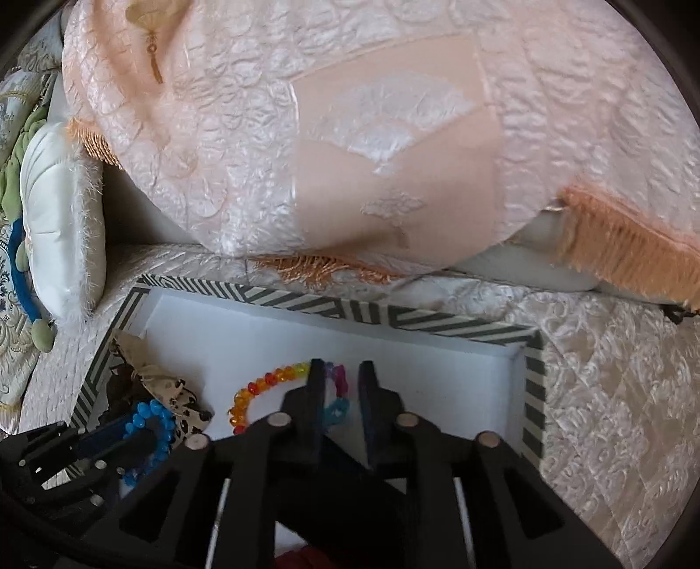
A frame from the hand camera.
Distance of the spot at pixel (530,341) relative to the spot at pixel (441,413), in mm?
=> ~61 millimeters.
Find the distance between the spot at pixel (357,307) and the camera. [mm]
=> ~144 millimeters.
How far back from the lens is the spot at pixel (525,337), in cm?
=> ~11.2 centimeters.
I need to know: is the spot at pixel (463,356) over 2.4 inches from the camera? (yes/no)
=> Yes.
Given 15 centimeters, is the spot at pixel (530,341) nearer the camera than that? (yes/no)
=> Yes.
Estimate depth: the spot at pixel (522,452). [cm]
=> ~8.8 centimeters.
